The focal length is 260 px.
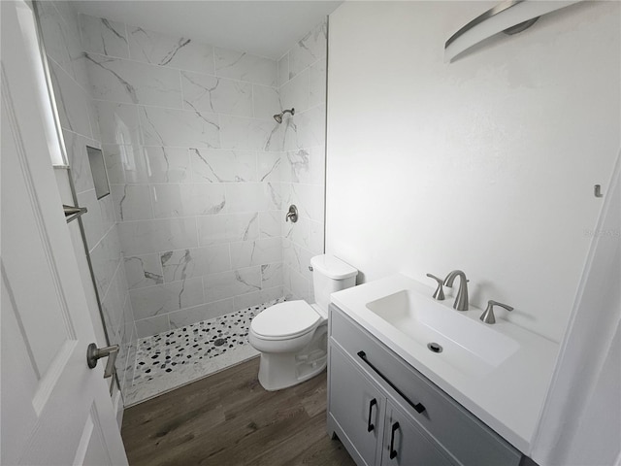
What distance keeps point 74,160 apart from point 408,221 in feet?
5.42

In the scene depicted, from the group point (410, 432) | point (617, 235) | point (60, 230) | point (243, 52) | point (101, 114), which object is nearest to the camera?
point (617, 235)

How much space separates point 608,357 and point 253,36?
2379 mm

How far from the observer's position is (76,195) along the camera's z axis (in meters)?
1.16

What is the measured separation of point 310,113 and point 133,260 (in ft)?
6.00

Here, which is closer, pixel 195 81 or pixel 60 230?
pixel 60 230

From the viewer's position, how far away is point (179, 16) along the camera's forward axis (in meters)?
1.66

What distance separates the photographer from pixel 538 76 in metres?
0.84

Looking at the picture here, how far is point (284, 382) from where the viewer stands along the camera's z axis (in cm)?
174

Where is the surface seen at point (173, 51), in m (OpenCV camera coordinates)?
(-1.03, -1.36, 1.92)

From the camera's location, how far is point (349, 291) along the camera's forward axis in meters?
1.24

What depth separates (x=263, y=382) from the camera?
175cm

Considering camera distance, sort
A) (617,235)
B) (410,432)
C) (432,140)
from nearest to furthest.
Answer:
1. (617,235)
2. (410,432)
3. (432,140)

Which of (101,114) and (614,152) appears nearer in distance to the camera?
(614,152)

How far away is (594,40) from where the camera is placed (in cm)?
73

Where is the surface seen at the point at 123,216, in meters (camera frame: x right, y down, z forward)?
(-1.43, -0.13, 1.95)

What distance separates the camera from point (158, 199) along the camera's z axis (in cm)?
206

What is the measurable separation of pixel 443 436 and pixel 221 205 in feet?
7.03

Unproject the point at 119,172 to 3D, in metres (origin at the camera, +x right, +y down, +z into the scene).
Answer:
(-1.41, -0.45, 1.88)

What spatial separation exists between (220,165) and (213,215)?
1.45 feet

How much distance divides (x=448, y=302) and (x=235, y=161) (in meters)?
1.96

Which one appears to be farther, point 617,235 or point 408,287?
point 408,287

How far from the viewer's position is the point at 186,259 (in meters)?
2.27
